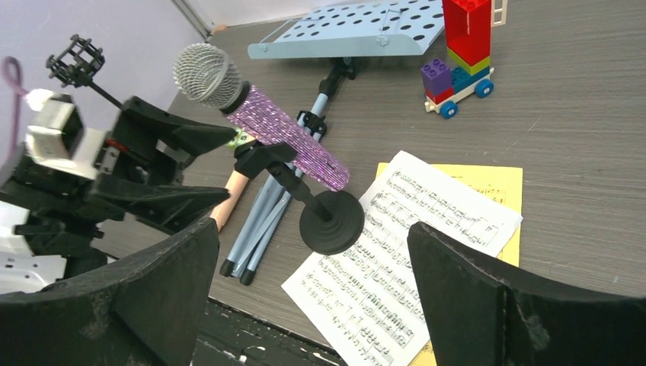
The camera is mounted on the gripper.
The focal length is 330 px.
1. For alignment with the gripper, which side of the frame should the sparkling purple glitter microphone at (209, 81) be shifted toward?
right
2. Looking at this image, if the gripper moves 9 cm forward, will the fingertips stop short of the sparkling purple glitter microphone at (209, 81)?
yes
